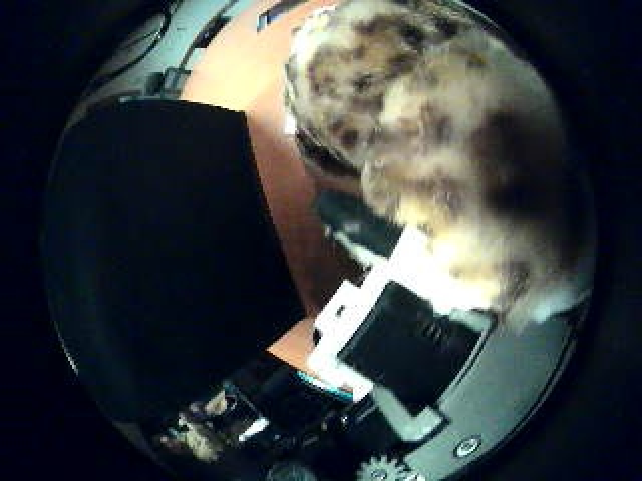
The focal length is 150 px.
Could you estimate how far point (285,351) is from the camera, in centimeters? Roughly 21.1 centimeters
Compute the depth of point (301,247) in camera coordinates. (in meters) Roughly 0.138 meters
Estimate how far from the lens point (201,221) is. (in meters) Roughly 0.097 meters
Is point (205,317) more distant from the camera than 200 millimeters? No
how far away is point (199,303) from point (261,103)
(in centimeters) Roughly 20.5 centimeters
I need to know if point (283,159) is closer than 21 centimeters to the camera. Yes
